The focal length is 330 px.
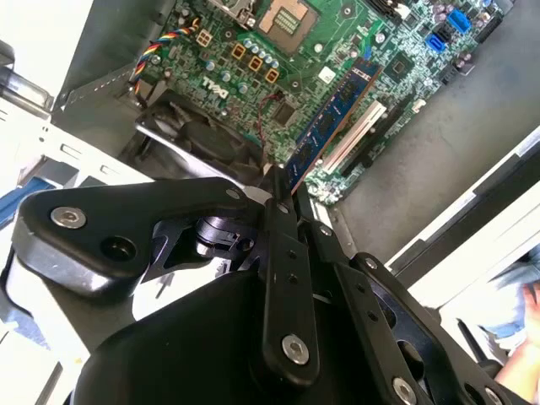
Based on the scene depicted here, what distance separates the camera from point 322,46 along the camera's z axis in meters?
0.30

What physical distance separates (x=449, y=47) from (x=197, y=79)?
0.776 ft

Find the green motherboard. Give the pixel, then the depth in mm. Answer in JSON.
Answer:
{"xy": [245, 51], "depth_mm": 301}

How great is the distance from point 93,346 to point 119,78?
0.27 metres

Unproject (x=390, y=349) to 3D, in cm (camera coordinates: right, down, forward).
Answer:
(2.7, 3.3, 7.3)

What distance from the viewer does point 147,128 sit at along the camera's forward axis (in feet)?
0.63

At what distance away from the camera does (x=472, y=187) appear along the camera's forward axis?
21.3cm

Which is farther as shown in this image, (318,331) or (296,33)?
(296,33)

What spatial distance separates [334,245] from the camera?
0.392ft

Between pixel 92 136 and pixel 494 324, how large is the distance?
1.23m

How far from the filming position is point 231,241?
0.11m

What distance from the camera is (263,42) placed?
0.30 m

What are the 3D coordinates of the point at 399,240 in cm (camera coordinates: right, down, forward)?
(11.0, 3.3, 28.0)

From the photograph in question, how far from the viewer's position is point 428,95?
330 mm

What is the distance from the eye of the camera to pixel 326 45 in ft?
0.99

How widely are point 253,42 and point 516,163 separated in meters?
0.23

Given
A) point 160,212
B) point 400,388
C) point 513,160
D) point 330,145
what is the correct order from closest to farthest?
point 400,388
point 160,212
point 513,160
point 330,145

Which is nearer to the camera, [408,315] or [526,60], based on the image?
[408,315]

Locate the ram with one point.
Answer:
(333, 118)
